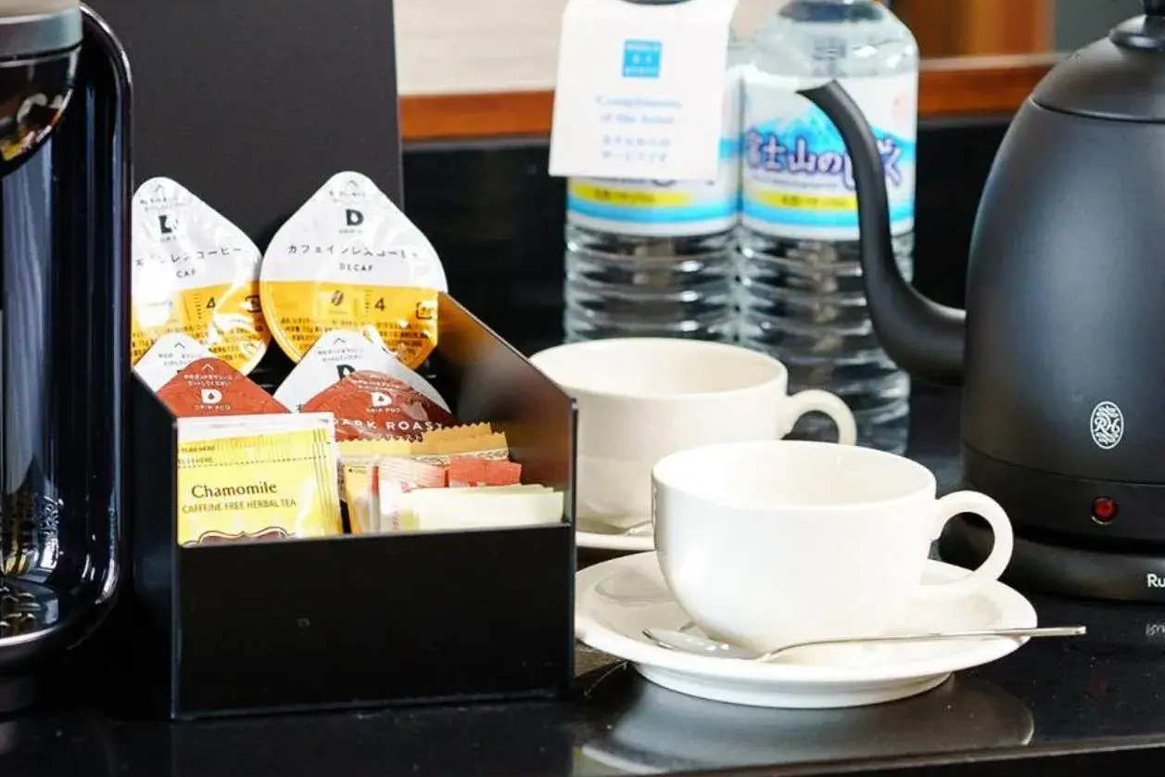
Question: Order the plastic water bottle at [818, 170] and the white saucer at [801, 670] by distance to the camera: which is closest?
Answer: The white saucer

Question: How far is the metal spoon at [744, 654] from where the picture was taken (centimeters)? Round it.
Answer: 122 centimeters

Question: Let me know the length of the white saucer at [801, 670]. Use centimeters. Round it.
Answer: 14 centimeters

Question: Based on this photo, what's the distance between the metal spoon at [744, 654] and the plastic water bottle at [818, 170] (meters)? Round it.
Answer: 0.31 meters

